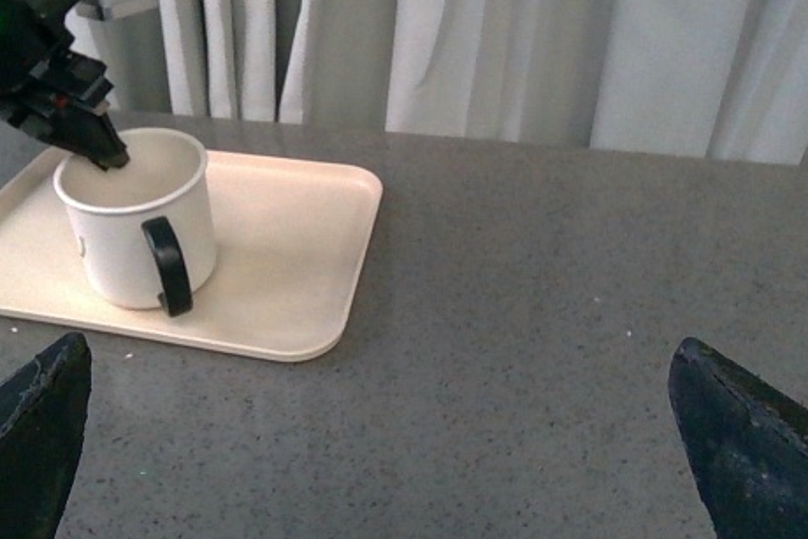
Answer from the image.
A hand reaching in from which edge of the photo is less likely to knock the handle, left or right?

right

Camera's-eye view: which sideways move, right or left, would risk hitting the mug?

left

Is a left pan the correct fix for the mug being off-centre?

yes

